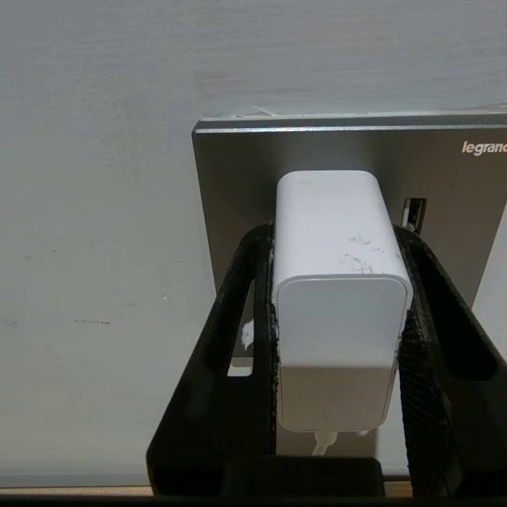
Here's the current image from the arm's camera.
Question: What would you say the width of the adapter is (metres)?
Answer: 0.029

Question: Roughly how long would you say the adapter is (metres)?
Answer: 0.072

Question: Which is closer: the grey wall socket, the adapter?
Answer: adapter

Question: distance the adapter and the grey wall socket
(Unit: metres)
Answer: 0.067

